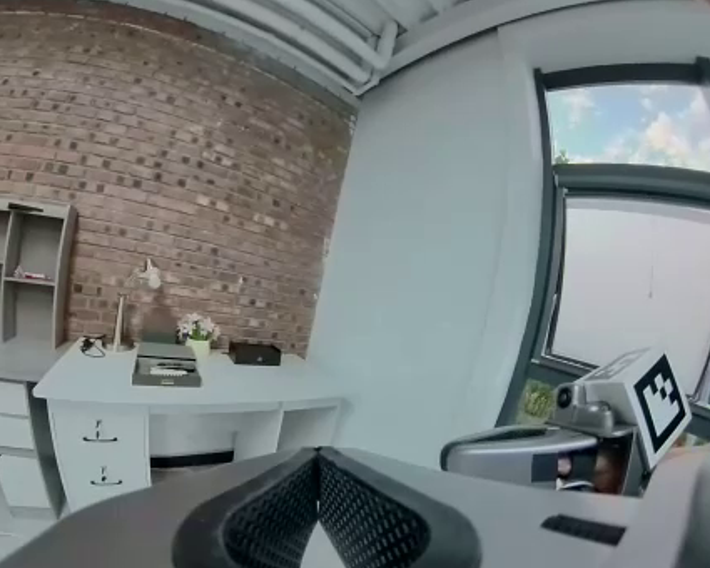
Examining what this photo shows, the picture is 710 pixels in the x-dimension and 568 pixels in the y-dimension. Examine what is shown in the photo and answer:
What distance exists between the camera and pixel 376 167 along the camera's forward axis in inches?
60.01

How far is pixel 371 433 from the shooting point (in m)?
1.107

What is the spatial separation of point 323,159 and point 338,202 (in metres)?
0.301

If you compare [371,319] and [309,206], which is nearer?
[371,319]

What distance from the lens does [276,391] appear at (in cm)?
90.8

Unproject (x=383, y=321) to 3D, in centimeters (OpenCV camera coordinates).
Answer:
(14.2, 18.3, 124.2)

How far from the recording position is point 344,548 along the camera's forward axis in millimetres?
62

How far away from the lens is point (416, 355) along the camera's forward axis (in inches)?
42.13

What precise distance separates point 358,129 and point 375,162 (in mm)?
422

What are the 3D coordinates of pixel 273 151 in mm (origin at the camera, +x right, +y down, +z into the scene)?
(-449, -789, 1374)

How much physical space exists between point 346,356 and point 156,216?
121.9cm

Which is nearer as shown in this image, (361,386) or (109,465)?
(109,465)

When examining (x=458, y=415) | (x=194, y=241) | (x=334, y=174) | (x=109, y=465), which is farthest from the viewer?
(x=334, y=174)

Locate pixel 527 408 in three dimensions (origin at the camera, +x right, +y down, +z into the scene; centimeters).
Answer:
(75.1, 49.2, 91.0)

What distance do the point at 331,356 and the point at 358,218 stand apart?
2.780 feet

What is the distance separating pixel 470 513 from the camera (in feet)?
0.146

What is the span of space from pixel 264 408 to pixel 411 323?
0.721 meters

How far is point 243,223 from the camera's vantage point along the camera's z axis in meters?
1.287

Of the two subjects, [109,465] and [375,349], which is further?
[375,349]

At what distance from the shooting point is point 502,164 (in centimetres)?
99.4

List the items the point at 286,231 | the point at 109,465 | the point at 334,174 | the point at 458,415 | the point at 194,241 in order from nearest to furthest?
the point at 109,465, the point at 458,415, the point at 194,241, the point at 286,231, the point at 334,174

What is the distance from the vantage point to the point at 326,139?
1.619m

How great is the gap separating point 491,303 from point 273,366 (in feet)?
3.383
